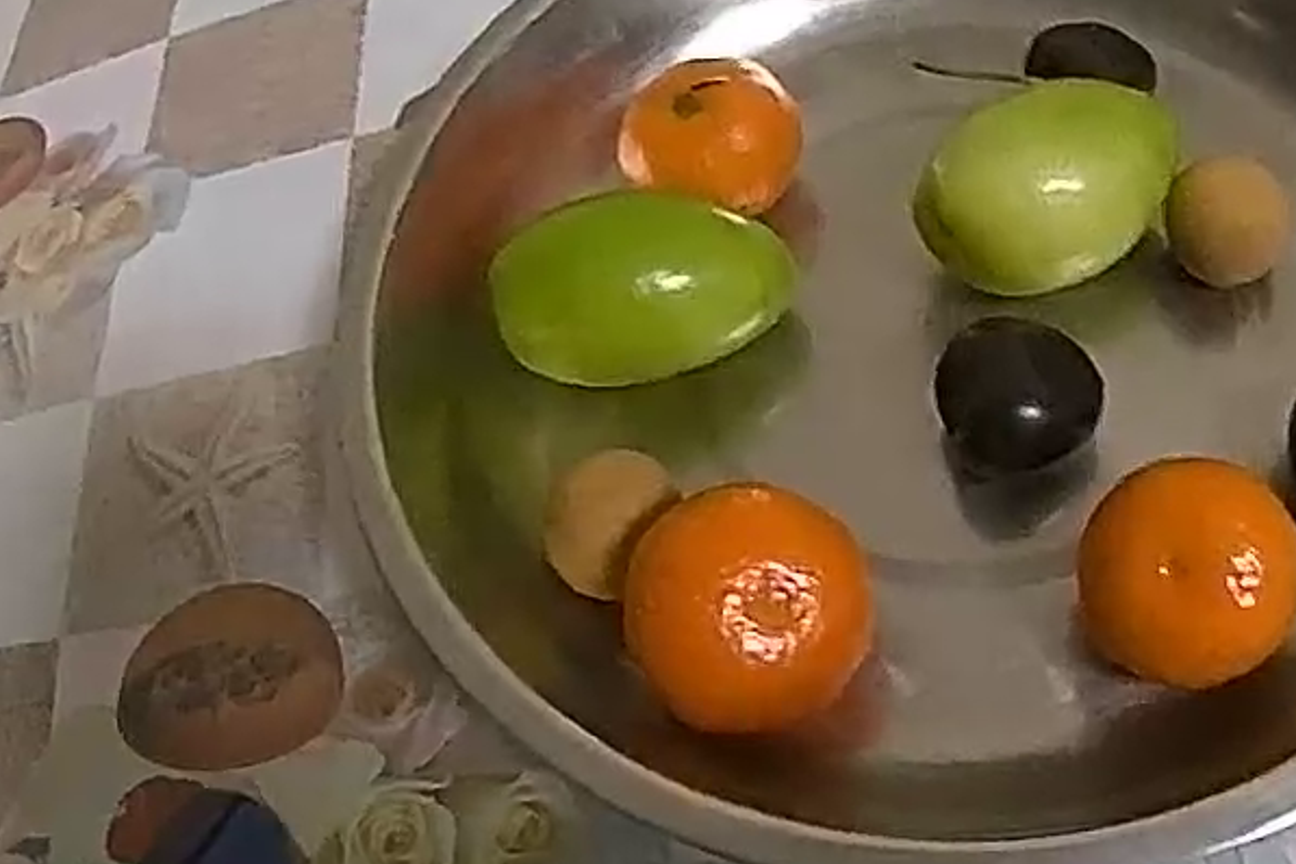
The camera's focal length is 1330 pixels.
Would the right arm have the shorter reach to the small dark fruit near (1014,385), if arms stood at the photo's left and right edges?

yes

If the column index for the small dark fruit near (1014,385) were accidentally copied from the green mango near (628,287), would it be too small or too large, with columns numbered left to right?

too small

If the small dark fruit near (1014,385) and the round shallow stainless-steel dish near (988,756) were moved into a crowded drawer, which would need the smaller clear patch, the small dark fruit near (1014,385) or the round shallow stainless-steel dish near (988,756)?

the small dark fruit

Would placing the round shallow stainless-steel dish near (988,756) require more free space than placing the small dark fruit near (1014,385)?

yes

